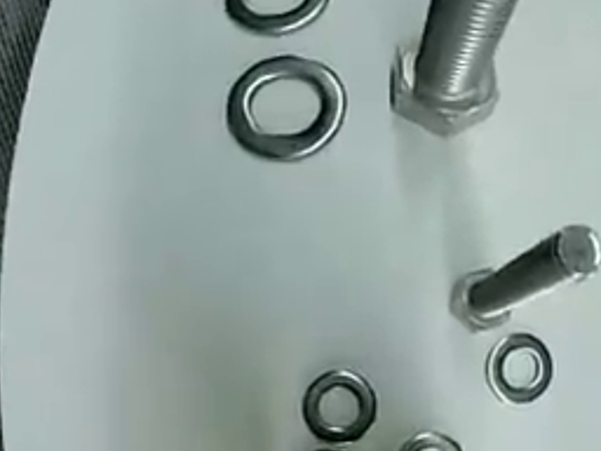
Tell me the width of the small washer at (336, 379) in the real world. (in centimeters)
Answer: My estimate is 1.9 cm.
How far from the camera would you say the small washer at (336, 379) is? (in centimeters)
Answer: 12.8 cm, roughly.
